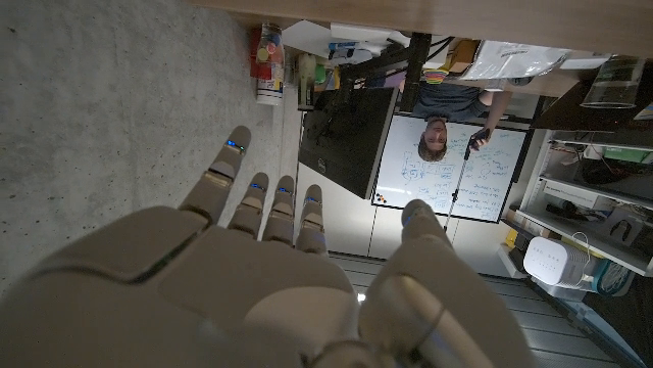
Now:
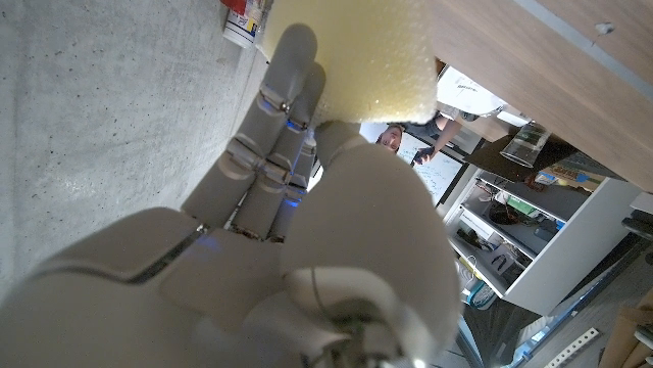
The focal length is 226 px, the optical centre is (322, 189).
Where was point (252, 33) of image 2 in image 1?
[280, 90]
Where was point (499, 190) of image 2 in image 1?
[586, 145]
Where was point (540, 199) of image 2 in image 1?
[648, 139]
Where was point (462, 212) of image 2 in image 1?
[545, 184]
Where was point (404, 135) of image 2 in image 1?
[448, 125]
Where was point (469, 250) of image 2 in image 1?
[572, 227]
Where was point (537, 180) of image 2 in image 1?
[637, 117]
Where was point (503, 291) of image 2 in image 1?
[643, 266]
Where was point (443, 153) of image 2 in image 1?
[499, 129]
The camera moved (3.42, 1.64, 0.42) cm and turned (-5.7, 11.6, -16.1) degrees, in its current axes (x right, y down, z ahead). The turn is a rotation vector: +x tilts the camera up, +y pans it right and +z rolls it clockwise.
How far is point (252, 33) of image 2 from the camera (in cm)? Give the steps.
In image 1: (280, 90)
Lens distortion: small, but non-square pixels can throw off triangulation
Estimated depth ≈ 86.7 cm
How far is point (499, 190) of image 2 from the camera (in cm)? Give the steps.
In image 1: (586, 145)
Lens distortion: small
Without the rotation = (586, 145) rotated by (5.7, -11.6, 16.1) degrees = (503, 189)
Parallax in x = 503 - 499 = 4 px, too small to triangulate
Estimated depth ≈ 211.1 cm
